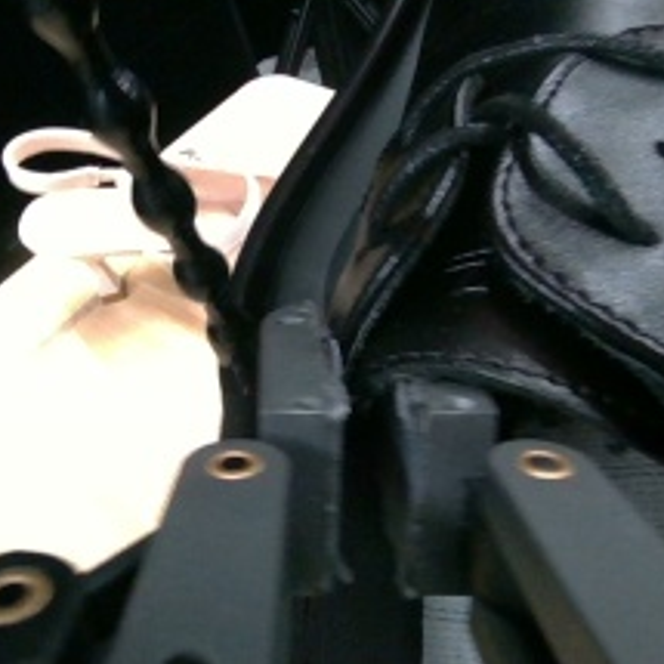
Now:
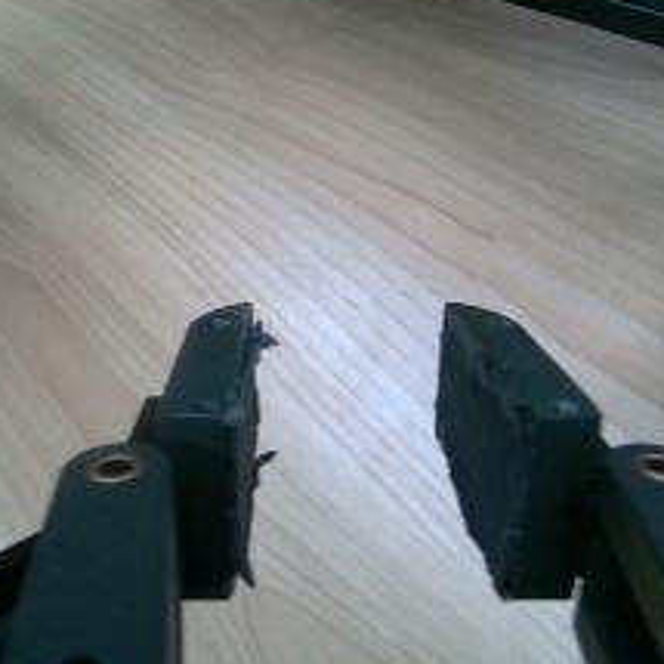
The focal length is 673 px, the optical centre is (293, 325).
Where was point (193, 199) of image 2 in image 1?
out of view
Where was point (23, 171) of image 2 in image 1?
out of view
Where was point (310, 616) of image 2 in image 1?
out of view
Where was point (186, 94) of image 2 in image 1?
out of view
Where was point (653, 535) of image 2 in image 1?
on the gripper
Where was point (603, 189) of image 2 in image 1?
out of view
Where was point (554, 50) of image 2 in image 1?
out of view
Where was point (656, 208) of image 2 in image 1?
out of view
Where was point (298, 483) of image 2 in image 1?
out of view
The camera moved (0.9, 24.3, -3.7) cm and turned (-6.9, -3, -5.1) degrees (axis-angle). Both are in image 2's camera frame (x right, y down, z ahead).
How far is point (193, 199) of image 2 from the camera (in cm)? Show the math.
Match in image 1: out of view, so can't triangulate
Depth by eye ~ 26.0 cm
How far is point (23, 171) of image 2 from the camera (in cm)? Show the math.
Match in image 1: out of view, so can't triangulate
Depth by eye ~ 29.5 cm
